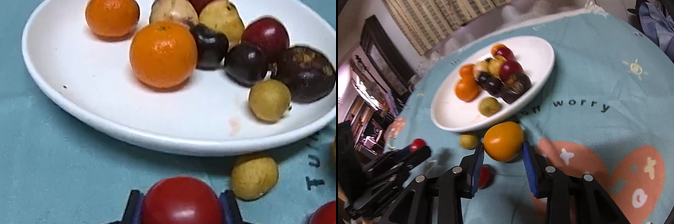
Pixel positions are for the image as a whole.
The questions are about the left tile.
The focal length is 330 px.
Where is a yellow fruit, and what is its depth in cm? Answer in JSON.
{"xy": [254, 176], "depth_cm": 16.8}
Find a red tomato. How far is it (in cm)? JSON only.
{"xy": [182, 218], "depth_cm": 10.1}
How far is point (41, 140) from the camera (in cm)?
18.8
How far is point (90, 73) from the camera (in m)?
0.231
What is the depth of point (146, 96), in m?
0.221
